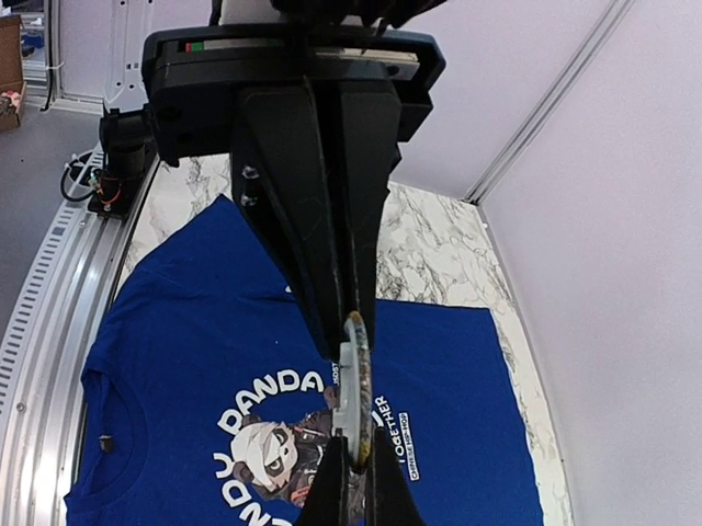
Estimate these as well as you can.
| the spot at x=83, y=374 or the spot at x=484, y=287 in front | The spot at x=83, y=374. |
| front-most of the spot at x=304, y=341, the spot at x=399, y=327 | The spot at x=304, y=341. |
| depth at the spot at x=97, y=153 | 55cm. |
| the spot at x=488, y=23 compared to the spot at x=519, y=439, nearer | The spot at x=519, y=439. |
